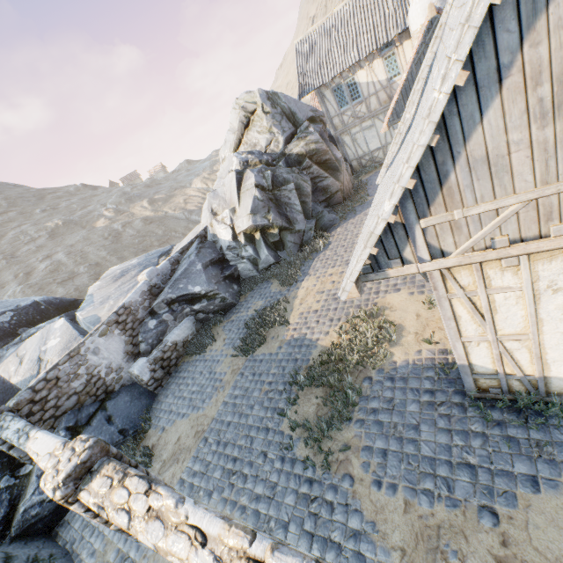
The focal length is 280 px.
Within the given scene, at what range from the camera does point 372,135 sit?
17766 mm

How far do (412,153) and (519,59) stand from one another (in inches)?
36.4

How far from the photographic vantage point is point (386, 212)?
9.92 ft

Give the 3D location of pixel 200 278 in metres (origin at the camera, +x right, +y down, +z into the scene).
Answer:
(-3.52, -0.13, 12.16)

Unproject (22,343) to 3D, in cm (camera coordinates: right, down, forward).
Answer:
(-1220, 292, 1326)

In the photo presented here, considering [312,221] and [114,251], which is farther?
[114,251]

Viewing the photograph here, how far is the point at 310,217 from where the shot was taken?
46.7 ft

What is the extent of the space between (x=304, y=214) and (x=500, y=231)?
1169cm

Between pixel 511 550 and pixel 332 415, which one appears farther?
pixel 332 415

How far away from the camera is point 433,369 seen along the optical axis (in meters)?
5.72

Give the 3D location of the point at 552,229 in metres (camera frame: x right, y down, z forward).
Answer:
(2.65, -0.51, 2.75)

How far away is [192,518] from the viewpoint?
8.46 ft

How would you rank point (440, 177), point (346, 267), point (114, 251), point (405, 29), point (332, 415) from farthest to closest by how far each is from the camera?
point (114, 251) > point (405, 29) > point (346, 267) > point (332, 415) > point (440, 177)

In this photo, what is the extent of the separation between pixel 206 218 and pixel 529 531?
15.6 m

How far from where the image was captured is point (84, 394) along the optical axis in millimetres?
9023

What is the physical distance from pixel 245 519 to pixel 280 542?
3999 millimetres

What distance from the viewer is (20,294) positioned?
115 feet

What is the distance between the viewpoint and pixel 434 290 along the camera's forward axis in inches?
154

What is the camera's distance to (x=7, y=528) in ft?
22.5

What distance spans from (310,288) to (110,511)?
844 centimetres

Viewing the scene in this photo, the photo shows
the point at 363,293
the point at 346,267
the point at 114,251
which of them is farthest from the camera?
the point at 114,251

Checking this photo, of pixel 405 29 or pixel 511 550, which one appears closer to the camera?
pixel 511 550

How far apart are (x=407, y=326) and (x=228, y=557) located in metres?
5.97
